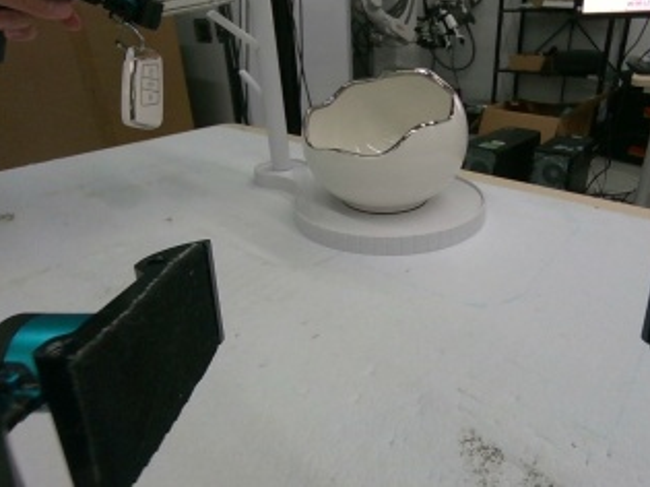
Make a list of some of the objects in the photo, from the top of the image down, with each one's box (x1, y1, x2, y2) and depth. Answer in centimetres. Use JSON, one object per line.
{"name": "cardboard box", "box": [508, 54, 549, 72], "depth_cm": 284.7}
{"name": "white ceramic bowl", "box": [303, 70, 468, 213], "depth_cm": 41.7}
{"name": "cardboard box", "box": [479, 93, 607, 142], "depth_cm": 239.7}
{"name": "black speaker", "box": [462, 128, 541, 182], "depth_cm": 167.2}
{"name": "black speaker", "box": [530, 136, 592, 194], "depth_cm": 165.6}
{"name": "white round stand", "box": [256, 165, 485, 256], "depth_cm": 35.5}

